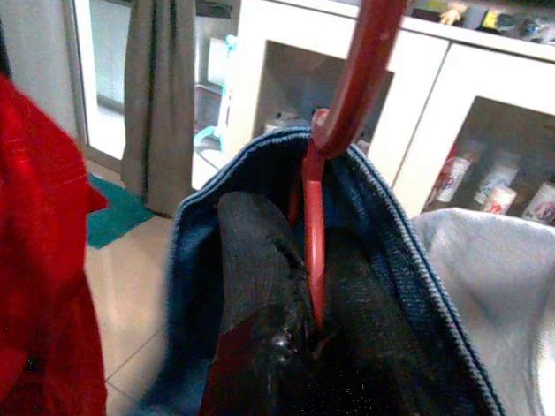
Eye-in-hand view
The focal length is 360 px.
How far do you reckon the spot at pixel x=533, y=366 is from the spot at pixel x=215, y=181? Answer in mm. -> About 168 mm.
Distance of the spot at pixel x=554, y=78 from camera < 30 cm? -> No.
